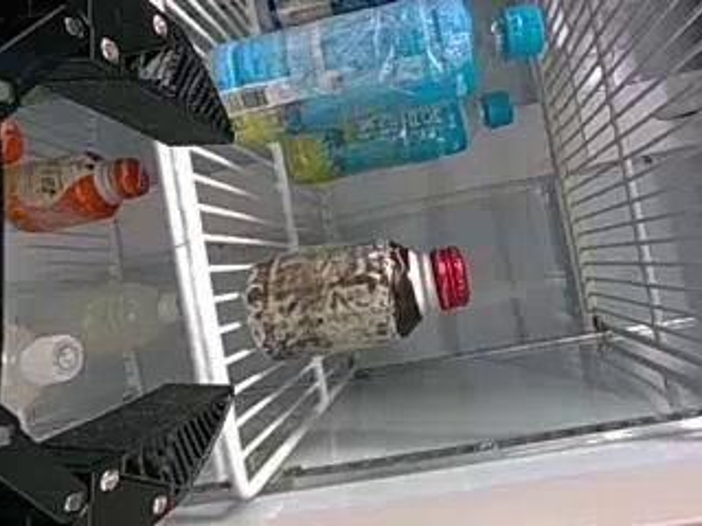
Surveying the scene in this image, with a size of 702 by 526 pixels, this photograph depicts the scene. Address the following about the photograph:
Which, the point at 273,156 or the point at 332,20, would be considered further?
the point at 273,156

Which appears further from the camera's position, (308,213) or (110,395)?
(110,395)

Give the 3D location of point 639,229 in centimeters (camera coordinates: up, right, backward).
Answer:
(2.7, 23.1, -35.7)

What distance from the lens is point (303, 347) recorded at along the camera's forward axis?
289 millimetres

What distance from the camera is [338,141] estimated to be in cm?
41.7

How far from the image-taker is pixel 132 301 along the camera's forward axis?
1.531 feet

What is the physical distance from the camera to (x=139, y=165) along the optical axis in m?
0.483

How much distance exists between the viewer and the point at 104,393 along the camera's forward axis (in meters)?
0.590

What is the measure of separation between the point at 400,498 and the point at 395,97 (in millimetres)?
225

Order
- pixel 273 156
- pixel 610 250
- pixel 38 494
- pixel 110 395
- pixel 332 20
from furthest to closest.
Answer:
pixel 110 395, pixel 610 250, pixel 273 156, pixel 332 20, pixel 38 494

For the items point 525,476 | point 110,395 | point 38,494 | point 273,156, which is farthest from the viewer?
point 110,395

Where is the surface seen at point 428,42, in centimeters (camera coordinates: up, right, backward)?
(12.7, 4.5, -27.0)

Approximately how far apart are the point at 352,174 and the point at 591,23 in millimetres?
239

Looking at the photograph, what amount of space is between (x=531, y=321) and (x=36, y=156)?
0.588 metres

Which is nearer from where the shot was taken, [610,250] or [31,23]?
[31,23]

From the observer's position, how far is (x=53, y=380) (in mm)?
323

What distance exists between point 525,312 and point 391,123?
295mm

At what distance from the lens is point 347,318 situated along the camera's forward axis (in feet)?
0.903

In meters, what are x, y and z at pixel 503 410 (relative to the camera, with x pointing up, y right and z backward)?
(-0.103, 0.106, -0.321)

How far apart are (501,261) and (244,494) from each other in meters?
0.412

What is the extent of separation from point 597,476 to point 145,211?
57.7 centimetres

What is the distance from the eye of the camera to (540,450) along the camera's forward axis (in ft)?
0.813

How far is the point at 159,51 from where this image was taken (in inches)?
5.48
